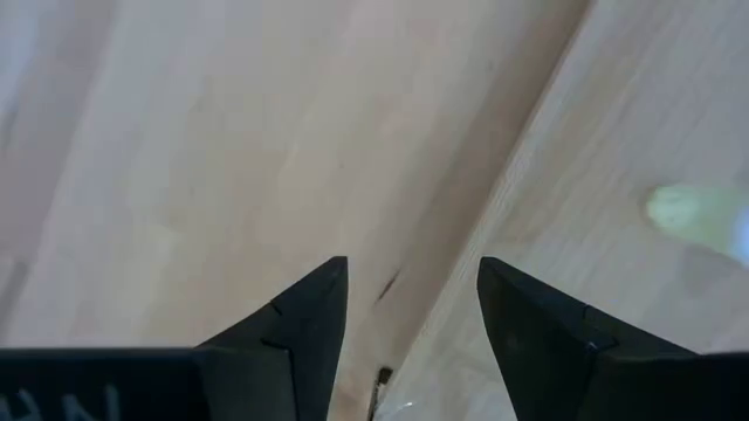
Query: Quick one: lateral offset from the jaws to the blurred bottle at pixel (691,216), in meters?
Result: 0.14 meters right
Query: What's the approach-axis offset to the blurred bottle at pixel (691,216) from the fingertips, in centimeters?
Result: 7 centimeters
